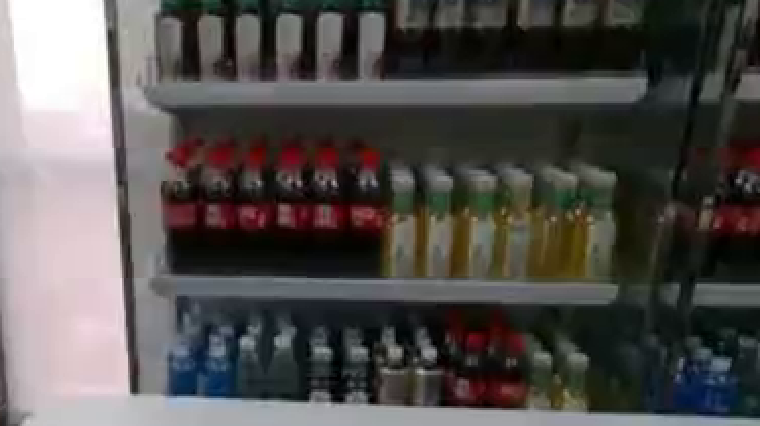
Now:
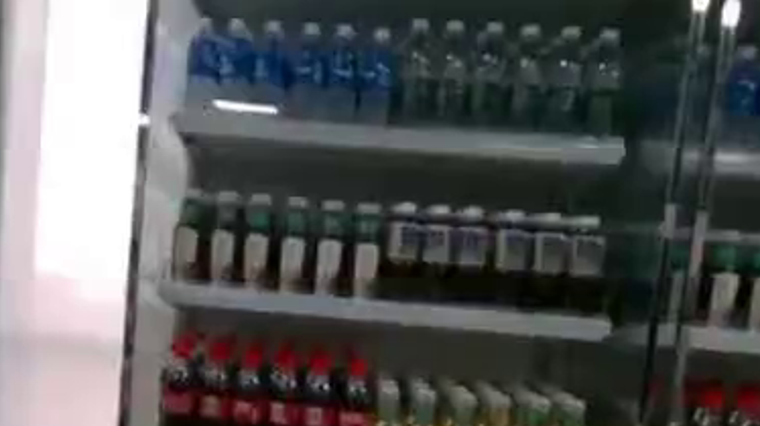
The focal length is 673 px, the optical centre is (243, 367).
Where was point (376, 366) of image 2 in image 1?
[388, 154]
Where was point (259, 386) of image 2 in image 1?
[263, 189]
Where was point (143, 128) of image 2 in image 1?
out of view
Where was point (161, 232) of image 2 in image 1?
[141, 25]
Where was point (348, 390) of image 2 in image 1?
[358, 184]
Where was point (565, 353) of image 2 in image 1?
[596, 122]
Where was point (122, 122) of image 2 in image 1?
out of view
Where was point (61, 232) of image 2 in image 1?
[38, 43]
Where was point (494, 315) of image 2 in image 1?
[517, 83]
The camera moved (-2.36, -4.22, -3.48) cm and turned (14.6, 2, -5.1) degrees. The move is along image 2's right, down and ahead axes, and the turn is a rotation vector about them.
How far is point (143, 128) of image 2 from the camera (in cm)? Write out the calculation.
Match in image 1: out of view, so can't triangulate
Depth by eye ≈ 125.1 cm
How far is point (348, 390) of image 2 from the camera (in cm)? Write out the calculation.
Match in image 1: (358, 184)
Lens distortion: small
With the camera's turn undone = (358, 184) rotated by (-14.6, -2, 5.1) degrees = (338, 369)
Disparity in y = 369 - 390 = -21 px
Pixels from centre = 369 - 367 = 2 px
Depth = (focal length · move down - pixels from centre · move ahead) / disparity = (673 · (-4.22) - 2 · (-3.48)) / (-21) = (-2840.06 - (-6.96)) / (-21) = -2833.1 / (-21) = 134.9 cm
